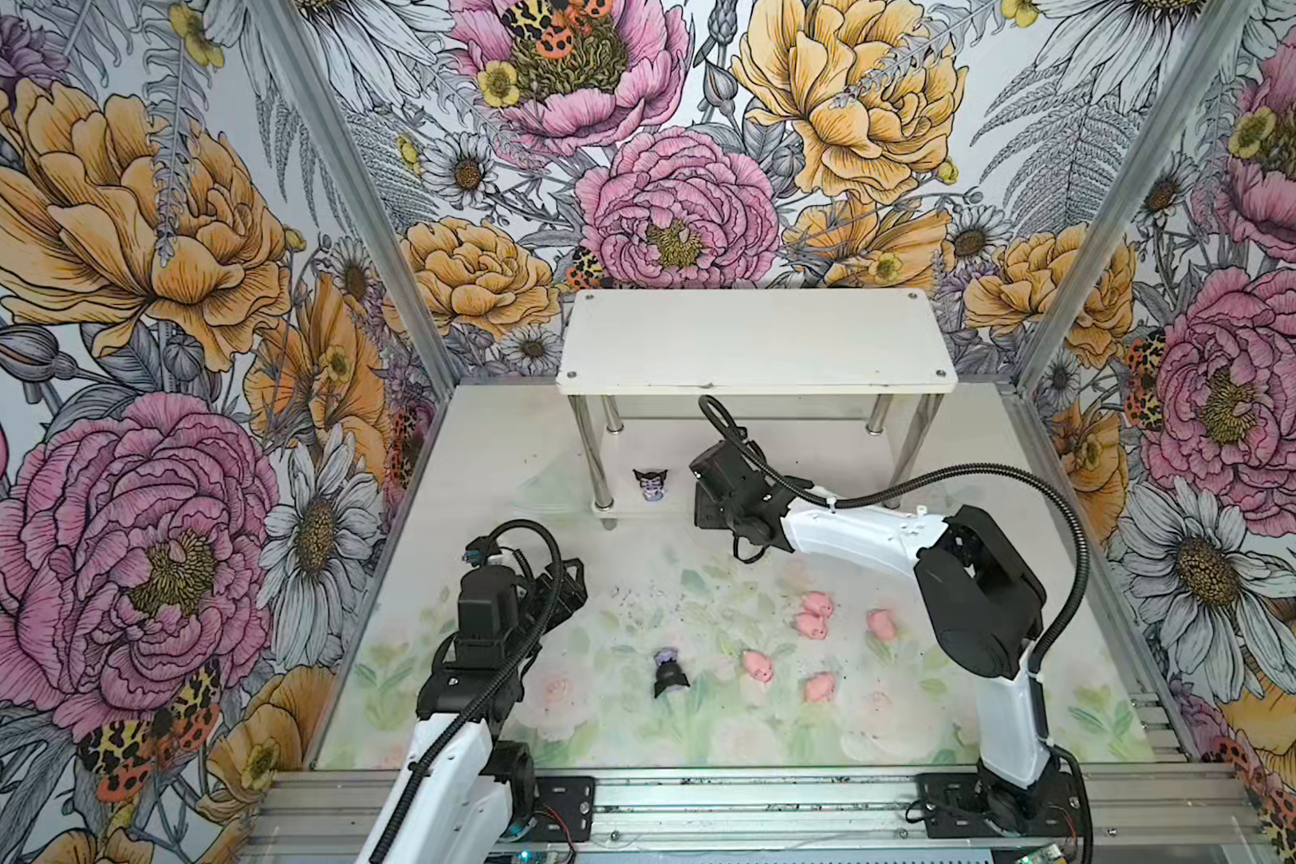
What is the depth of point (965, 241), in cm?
104.4
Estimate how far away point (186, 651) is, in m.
0.64
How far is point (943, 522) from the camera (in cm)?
56.1
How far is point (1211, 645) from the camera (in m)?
0.83
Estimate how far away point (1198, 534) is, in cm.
84.9
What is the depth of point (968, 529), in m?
0.54
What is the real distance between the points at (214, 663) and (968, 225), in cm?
120.7
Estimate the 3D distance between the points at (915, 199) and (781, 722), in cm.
82.6
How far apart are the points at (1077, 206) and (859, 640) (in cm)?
78.5
